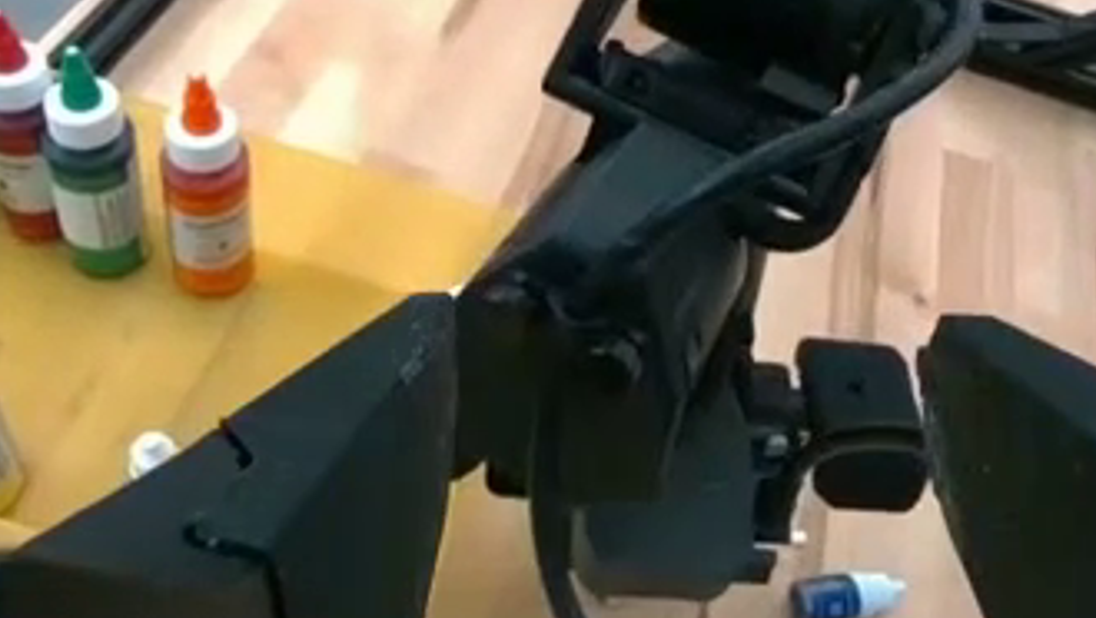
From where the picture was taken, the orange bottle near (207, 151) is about 0.418m away.
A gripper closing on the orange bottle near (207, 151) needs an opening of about 0.033m.
